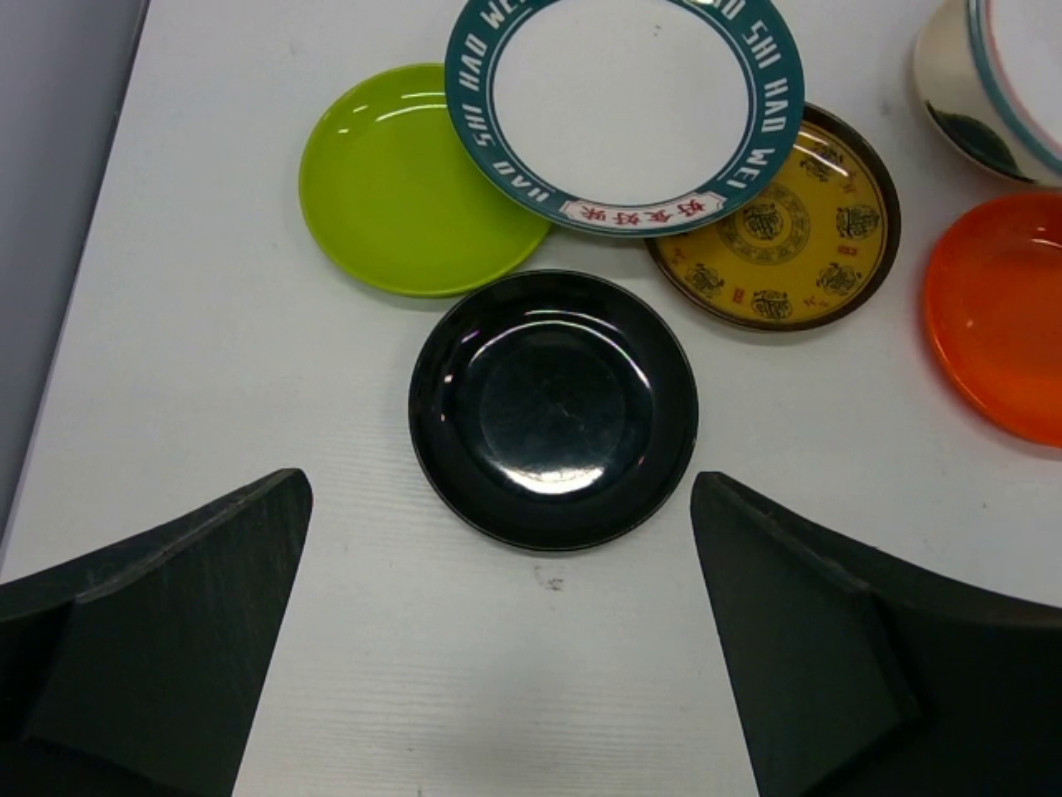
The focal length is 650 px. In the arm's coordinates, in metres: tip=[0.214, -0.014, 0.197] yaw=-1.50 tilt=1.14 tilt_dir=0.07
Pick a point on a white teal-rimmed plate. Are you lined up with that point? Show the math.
White teal-rimmed plate: pixel (624, 117)
Going straight down, the gripper lands at: (509, 535)
Gap right in the picture ≈ 0.063 m
Gap up in the picture ≈ 0.234 m
Picture right, in the arm's axes = (cos(yaw), sin(yaw)) = (cos(-1.50), sin(-1.50)) = (0.071, -0.997)
Picture up, in the arm's axes = (-sin(yaw), cos(yaw)) = (0.997, 0.071)
Move = gap right × picture right + gap up × picture up = 0.063 × (0.071, -0.997) + 0.234 × (0.997, 0.071) = (0.238, -0.046) m
Target = tip + move = (0.214, -0.014) + (0.238, -0.046) = (0.452, -0.060) m
Distance to move = √(0.238² + (-0.046)²) = 0.242 m
Lined up (within 0.02 m)? 0.242 ≥ 0.02, so no
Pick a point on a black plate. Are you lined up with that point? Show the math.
Black plate: pixel (555, 391)
Going straight down, the gripper lands at: (509, 535)
Gap right in the picture ≈ 0.023 m
Gap up in the picture ≈ 0.077 m
Picture right, in the arm's axes = (cos(yaw), sin(yaw)) = (cos(-1.50), sin(-1.50)) = (0.071, -0.997)
Picture up, in the arm's axes = (-sin(yaw), cos(yaw)) = (0.997, 0.071)
Move = gap right × picture right + gap up × picture up = 0.023 × (0.071, -0.997) + 0.077 × (0.997, 0.071) = (0.078, -0.017) m
Target = tip + move = (0.214, -0.014) + (0.078, -0.017) = (0.292, -0.031) m
Distance to move = √(0.078² + (-0.017)²) = 0.080 m
Lined up (within 0.02 m)? 0.080 ≥ 0.02, so no
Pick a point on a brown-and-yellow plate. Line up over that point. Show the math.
Brown-and-yellow plate: pixel (794, 261)
Going straight down, the gripper lands at: (509, 535)
Gap right in the picture ≈ 0.160 m
Gap up in the picture ≈ 0.156 m
Picture right, in the arm's axes = (cos(yaw), sin(yaw)) = (cos(-1.50), sin(-1.50)) = (0.071, -0.997)
Picture up, in the arm's axes = (-sin(yaw), cos(yaw)) = (0.997, 0.071)
Move = gap right × picture right + gap up × picture up = 0.160 × (0.071, -0.997) + 0.156 × (0.997, 0.071) = (0.167, -0.148) m
Target = tip + move = (0.214, -0.014) + (0.167, -0.148) = (0.381, -0.162) m
Distance to move = √(0.167² + (-0.148)²) = 0.223 m
Lined up already (within 0.02 m)? 0.223 ≥ 0.02, so no
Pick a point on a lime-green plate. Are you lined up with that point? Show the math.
Lime-green plate: pixel (400, 206)
Going straight down, the gripper lands at: (509, 535)
Gap right in the picture ≈ -0.067 m
Gap up in the picture ≈ 0.188 m
Picture right, in the arm's axes = (cos(yaw), sin(yaw)) = (cos(-1.50), sin(-1.50)) = (0.071, -0.997)
Picture up, in the arm's axes = (-sin(yaw), cos(yaw)) = (0.997, 0.071)
Move = gap right × picture right + gap up × picture up = -0.067 × (0.071, -0.997) + 0.188 × (0.997, 0.071) = (0.183, 0.080) m
Target = tip + move = (0.214, -0.014) + (0.183, 0.080) = (0.397, 0.066) m
Distance to move = √(0.183² + 0.080²) = 0.200 m
Lined up (within 0.02 m)? 0.200 ≥ 0.02, so no
